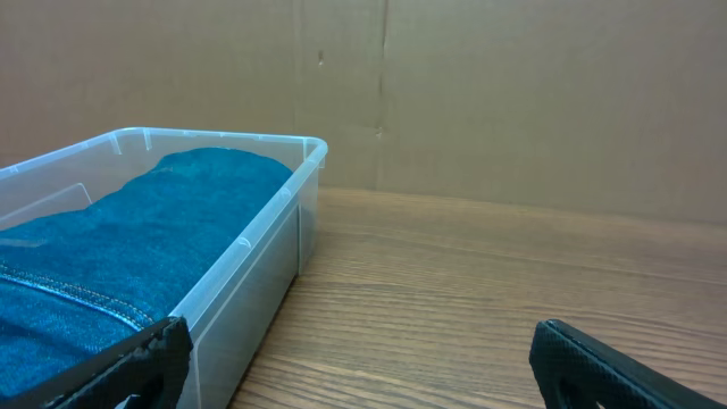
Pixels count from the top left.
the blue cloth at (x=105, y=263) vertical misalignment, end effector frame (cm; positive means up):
-6
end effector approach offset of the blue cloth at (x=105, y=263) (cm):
12
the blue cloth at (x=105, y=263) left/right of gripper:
left
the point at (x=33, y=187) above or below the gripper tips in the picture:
above
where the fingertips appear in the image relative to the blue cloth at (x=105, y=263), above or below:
below
